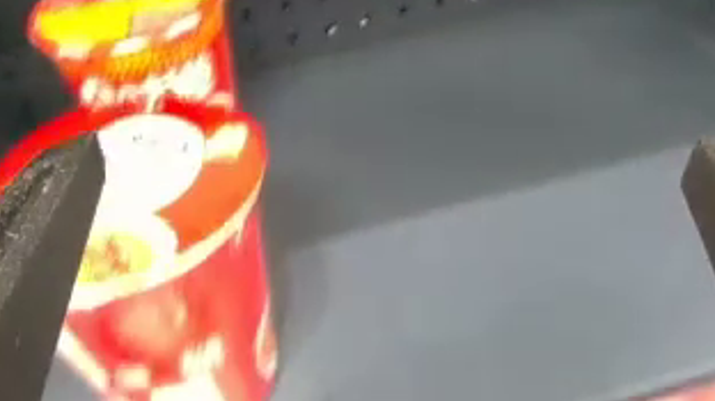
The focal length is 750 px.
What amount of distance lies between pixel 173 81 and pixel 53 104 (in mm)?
156

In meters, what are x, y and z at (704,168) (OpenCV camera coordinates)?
(0.054, -0.005, 0.121)

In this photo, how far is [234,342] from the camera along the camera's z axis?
0.257 meters

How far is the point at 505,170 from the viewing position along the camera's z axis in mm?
387

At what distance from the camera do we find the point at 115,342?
0.759 ft

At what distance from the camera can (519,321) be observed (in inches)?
12.51

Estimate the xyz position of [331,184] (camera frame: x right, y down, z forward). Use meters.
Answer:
(-0.014, -0.008, 0.391)

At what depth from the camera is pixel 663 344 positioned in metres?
0.303

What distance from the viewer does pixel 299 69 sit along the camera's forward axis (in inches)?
18.72

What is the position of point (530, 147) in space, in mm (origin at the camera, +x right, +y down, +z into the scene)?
(89, -27, 399)

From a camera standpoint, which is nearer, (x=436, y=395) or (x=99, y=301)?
(x=99, y=301)

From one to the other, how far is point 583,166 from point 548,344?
11.3cm

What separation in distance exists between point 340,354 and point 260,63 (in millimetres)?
228

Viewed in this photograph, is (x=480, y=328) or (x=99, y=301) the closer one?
(x=99, y=301)

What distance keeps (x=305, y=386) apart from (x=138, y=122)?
0.400ft

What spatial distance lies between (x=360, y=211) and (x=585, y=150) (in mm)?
120

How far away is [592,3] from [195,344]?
37.1cm

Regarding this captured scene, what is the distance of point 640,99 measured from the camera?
42.2 centimetres

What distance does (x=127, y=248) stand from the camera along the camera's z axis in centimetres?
21.7

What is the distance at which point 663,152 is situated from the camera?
38.8 centimetres

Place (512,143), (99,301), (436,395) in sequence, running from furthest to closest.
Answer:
1. (512,143)
2. (436,395)
3. (99,301)

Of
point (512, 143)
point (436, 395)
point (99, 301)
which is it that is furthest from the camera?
point (512, 143)

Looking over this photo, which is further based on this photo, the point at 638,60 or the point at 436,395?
the point at 638,60
